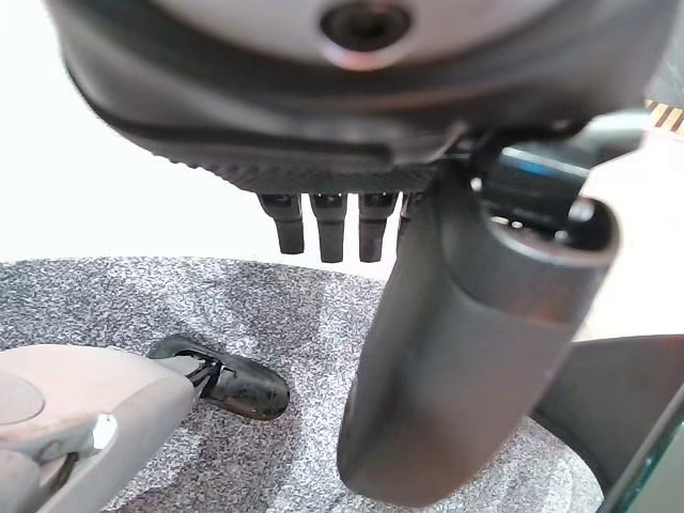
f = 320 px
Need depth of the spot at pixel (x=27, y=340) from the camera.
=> ~38.7 cm.
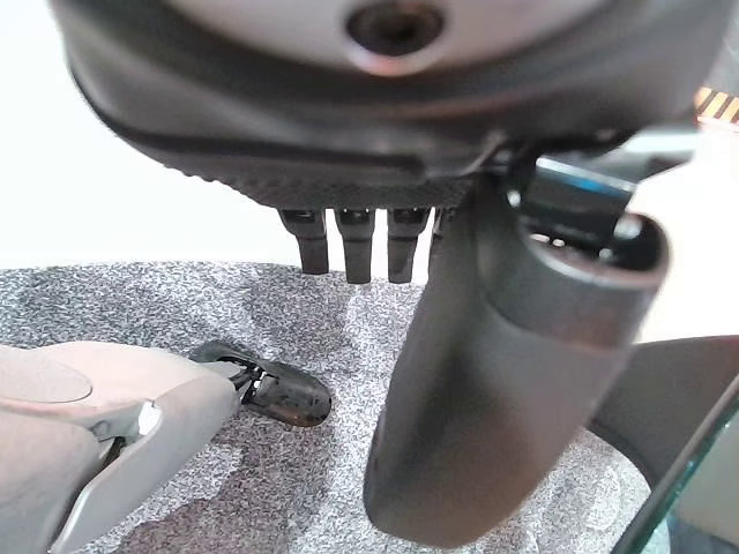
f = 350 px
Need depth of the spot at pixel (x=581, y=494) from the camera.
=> ~58.4 cm.
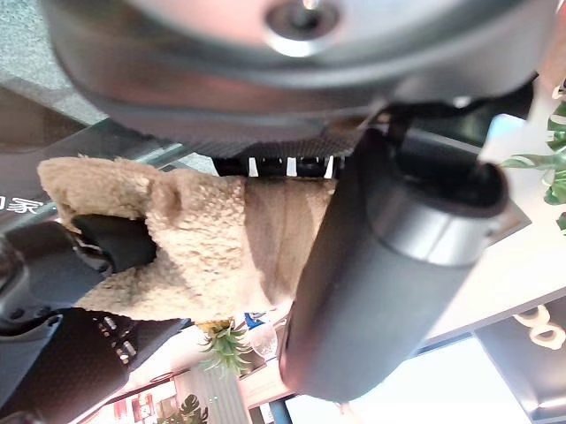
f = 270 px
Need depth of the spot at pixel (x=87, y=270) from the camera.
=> ~10.3 cm.
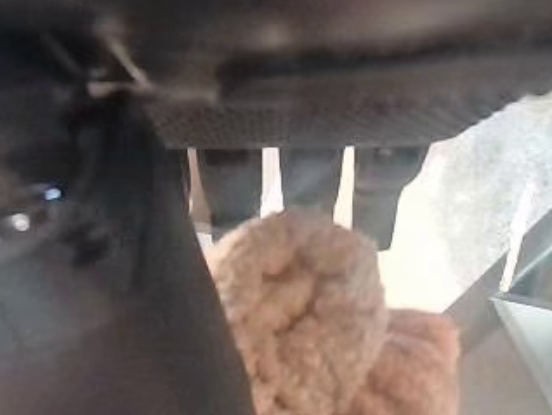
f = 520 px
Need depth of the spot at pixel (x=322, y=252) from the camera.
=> ~9.2 cm.
